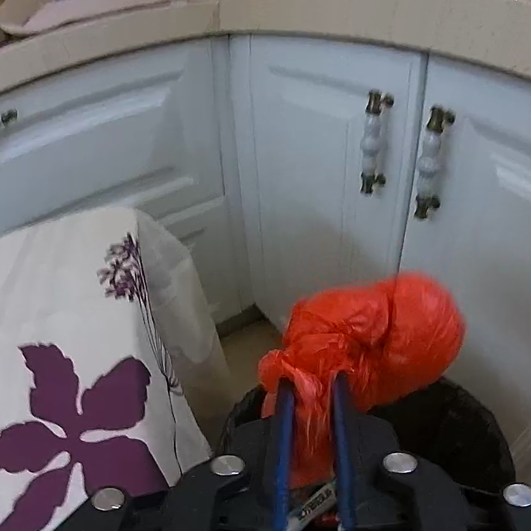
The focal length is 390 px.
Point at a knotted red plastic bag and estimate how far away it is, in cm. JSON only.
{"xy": [393, 335], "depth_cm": 12.4}
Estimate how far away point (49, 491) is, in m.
0.123
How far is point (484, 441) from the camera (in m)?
0.343
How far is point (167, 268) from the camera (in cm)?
37.9
